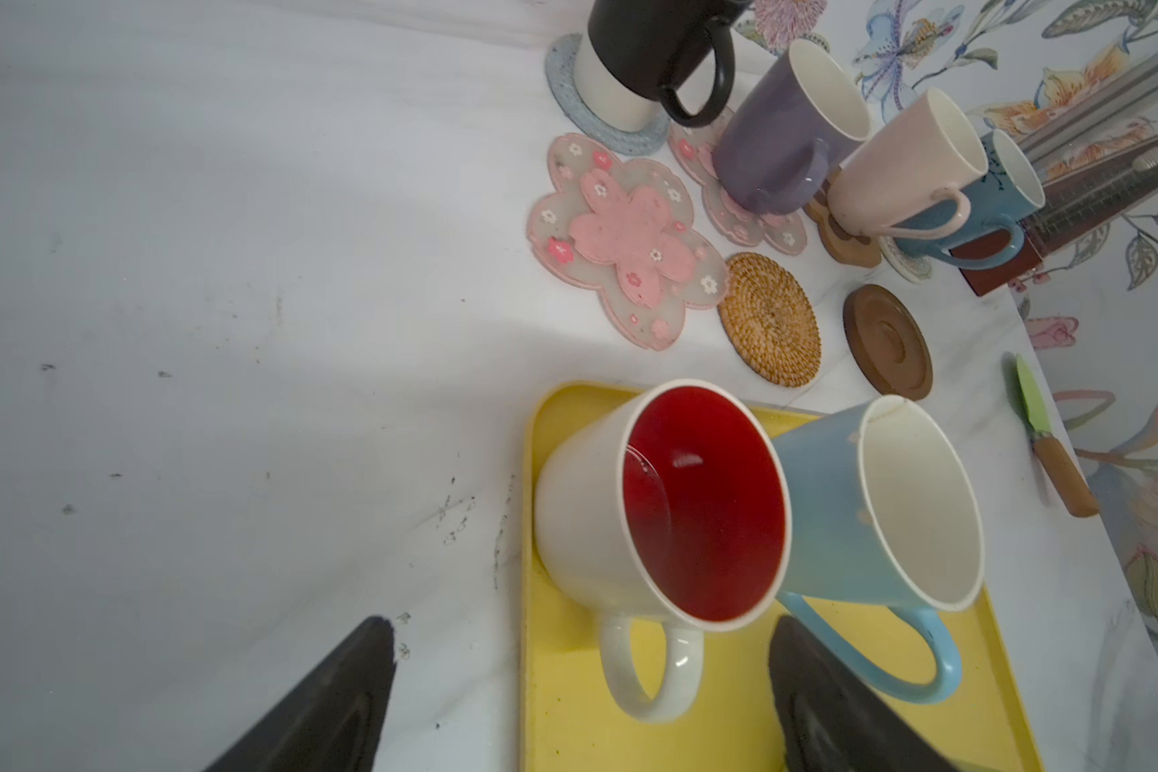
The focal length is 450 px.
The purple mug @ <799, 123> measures 8.4 centimetres across.
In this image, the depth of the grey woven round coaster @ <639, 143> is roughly 34.5 centimetres.
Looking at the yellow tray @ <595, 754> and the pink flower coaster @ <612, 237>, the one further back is the pink flower coaster.
